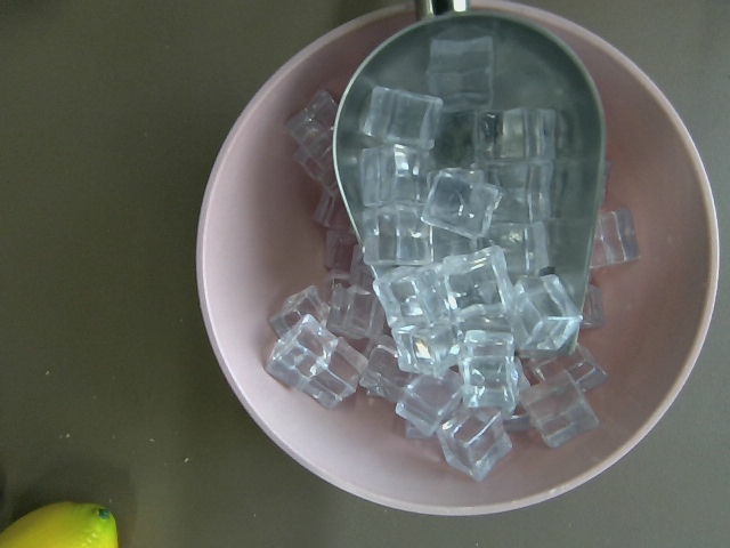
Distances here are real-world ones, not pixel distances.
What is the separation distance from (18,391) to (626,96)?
0.361 metres

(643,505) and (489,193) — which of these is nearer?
(489,193)

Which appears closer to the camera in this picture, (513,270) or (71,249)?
(513,270)

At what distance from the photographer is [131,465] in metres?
0.318

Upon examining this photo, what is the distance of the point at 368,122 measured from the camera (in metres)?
0.210

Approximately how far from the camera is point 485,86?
0.207m

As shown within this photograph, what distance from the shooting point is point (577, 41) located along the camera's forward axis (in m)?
0.198

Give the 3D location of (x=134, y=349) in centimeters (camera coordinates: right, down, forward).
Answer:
(-13.8, 4.6, 31.4)

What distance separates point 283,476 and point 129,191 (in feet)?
0.628

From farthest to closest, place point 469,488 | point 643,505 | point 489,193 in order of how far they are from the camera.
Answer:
point 643,505
point 469,488
point 489,193

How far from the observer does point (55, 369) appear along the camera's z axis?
317 millimetres

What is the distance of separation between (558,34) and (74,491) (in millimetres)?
356

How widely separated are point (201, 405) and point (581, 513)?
0.232m

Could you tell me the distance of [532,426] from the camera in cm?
23.3

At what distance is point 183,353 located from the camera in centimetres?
31.3

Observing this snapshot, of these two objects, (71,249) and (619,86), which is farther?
(71,249)

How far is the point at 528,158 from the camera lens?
0.208m

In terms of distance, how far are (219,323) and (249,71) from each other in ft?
0.530

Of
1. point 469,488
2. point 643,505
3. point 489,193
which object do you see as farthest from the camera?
point 643,505

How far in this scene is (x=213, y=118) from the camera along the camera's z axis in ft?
0.997

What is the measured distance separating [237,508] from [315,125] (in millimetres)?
230

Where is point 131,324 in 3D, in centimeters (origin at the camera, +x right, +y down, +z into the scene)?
(-13.9, 3.1, 31.3)

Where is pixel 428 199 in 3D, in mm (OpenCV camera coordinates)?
(24, -29, 208)
